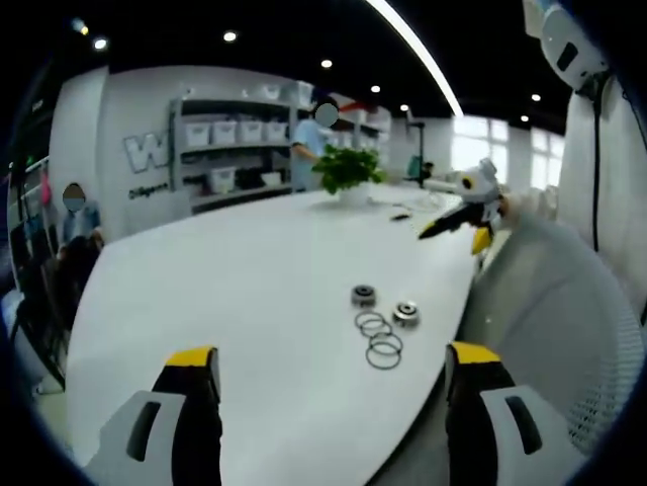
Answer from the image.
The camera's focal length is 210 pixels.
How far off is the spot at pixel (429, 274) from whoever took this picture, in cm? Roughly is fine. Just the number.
41

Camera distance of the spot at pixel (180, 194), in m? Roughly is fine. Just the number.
1.03

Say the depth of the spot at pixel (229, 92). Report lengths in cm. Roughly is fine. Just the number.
213

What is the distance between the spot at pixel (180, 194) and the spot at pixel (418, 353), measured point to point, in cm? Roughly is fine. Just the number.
135

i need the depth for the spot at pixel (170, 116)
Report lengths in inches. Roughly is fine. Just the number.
65

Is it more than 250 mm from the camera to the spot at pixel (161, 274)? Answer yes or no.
yes

